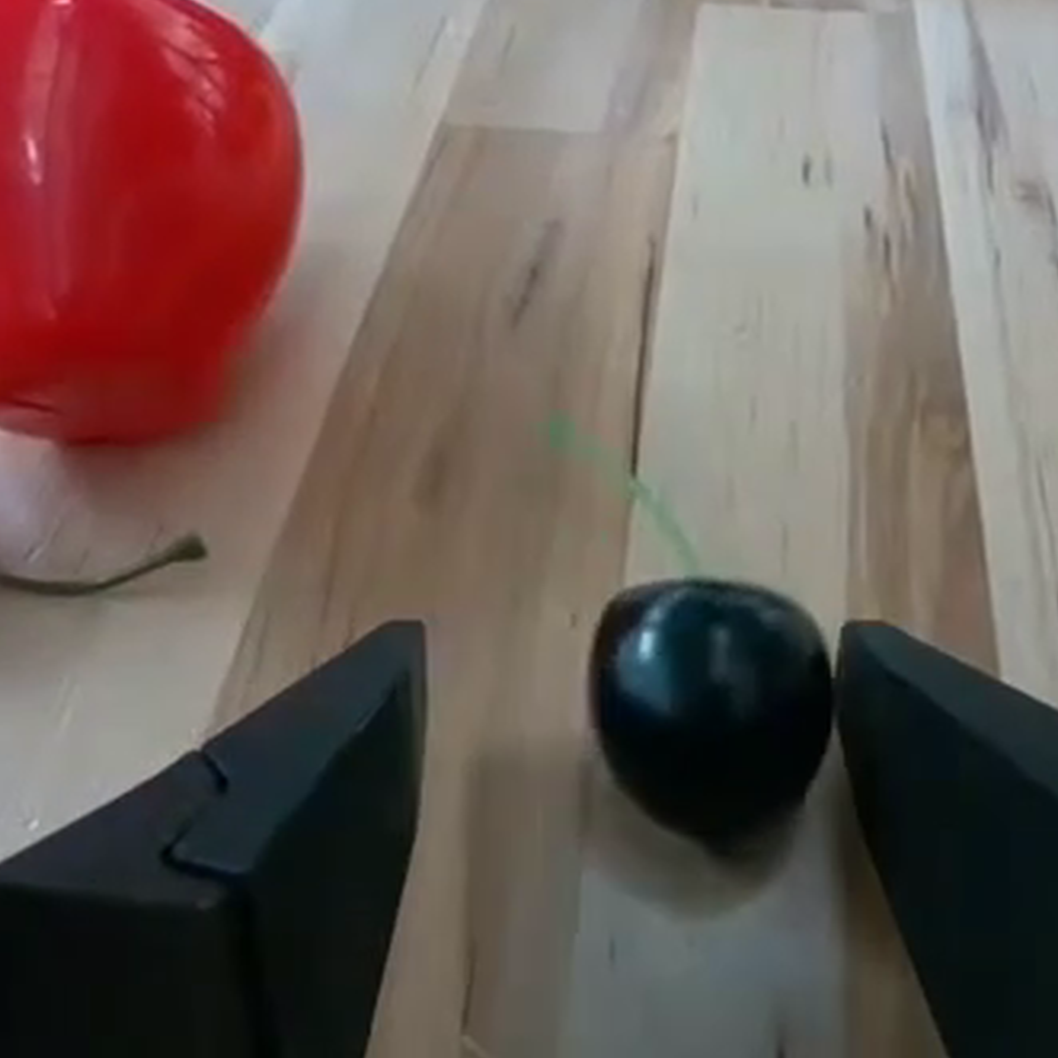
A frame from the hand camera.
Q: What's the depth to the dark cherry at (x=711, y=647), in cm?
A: 9.8
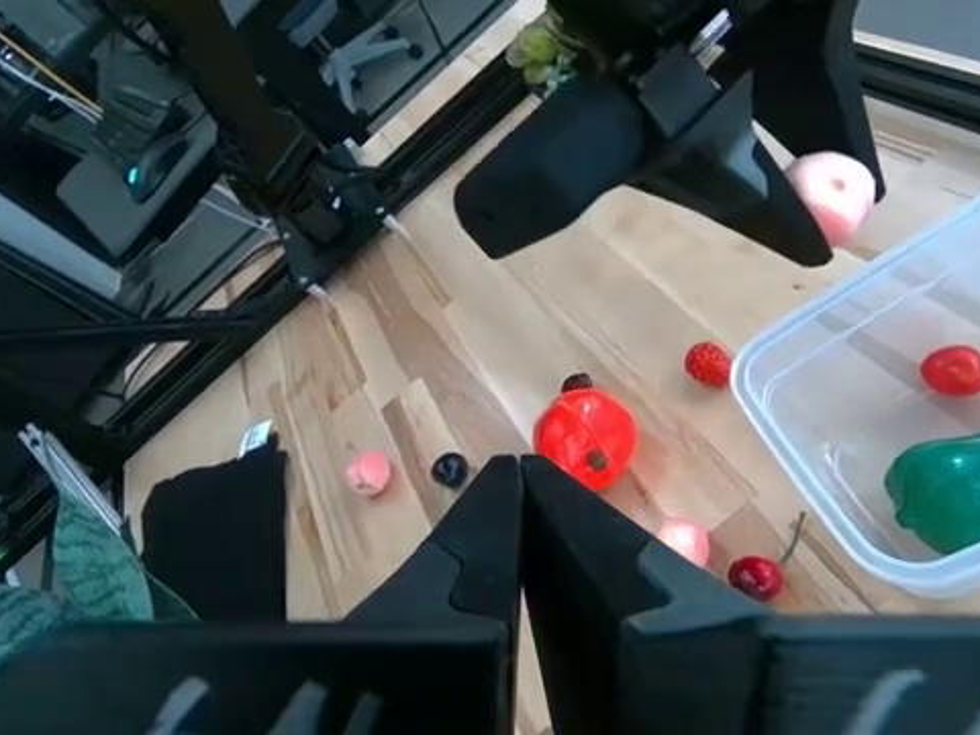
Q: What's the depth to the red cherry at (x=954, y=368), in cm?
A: 30.7
